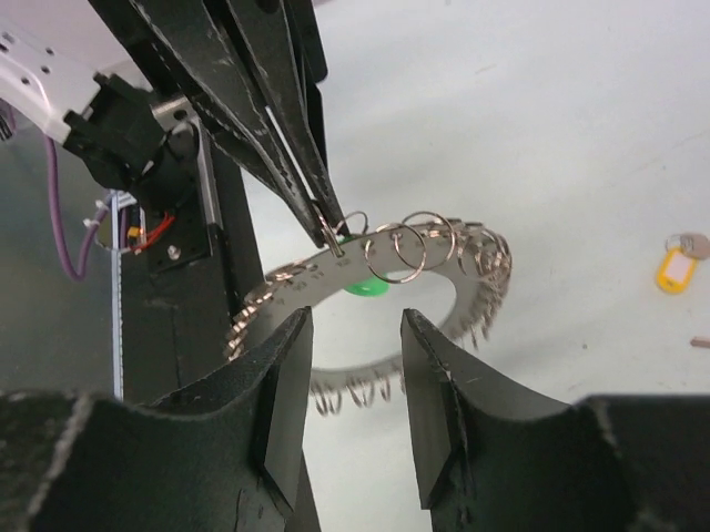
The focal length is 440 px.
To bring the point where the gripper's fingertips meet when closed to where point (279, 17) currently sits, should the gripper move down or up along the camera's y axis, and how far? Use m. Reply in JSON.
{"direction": "up", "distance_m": 0.097}

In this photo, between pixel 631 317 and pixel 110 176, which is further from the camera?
pixel 110 176

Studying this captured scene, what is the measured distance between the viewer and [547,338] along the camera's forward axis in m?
0.359

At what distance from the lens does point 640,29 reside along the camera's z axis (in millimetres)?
480

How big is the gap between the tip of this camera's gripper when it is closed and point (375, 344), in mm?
247

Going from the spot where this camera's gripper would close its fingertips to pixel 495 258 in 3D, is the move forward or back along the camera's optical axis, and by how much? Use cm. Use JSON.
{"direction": "forward", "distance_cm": 3.4}

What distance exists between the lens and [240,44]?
0.138 m

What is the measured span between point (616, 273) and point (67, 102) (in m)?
0.492

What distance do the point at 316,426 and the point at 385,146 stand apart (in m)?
0.301

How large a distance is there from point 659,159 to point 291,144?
1.336ft

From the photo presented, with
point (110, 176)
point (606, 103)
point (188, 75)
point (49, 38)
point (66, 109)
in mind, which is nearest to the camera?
point (188, 75)

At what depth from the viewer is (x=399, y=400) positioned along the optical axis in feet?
1.198

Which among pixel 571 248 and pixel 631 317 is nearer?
pixel 631 317

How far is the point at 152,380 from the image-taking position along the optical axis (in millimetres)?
416

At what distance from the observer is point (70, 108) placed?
367mm

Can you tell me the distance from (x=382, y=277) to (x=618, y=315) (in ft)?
0.915

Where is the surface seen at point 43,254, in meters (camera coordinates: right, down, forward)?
(-0.389, -0.018, 0.528)

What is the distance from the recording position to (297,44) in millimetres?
170

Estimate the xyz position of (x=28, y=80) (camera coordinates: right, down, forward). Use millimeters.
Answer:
(-273, -155, 353)

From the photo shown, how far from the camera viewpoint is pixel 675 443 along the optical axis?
0.032 metres

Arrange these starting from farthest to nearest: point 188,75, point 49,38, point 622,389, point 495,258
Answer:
point 49,38 > point 622,389 > point 495,258 > point 188,75

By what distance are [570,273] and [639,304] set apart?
0.189 feet

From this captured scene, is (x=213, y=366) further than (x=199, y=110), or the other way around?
(x=213, y=366)

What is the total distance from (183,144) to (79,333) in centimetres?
25.2

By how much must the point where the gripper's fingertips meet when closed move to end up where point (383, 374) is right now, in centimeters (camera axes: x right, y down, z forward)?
(1.3, 3.9, 7.9)

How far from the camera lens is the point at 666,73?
448 mm

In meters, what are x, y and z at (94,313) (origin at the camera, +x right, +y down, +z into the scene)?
(-0.291, 0.048, 0.471)
